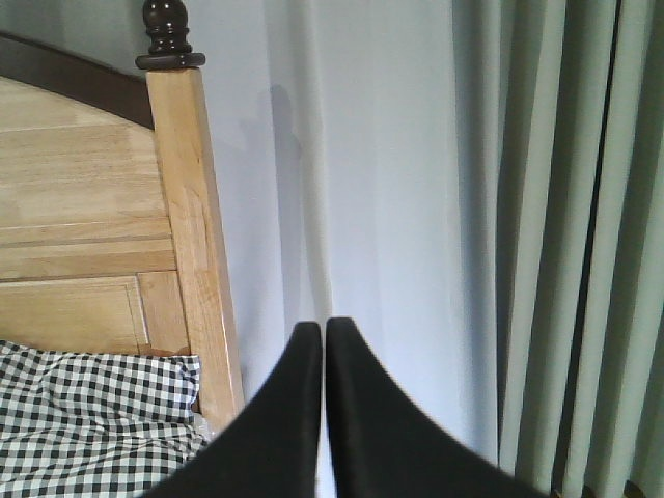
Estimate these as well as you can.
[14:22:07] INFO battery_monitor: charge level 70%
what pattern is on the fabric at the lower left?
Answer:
it has a small black and white checked pattern.
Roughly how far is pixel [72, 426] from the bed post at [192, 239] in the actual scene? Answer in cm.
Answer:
30.2 cm
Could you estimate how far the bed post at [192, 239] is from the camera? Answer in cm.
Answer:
75.7 cm
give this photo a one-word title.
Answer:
bedside
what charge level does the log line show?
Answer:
the log shows a charge level of 70%.
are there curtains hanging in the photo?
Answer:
yes, pale curtains hang down the middle and right side.
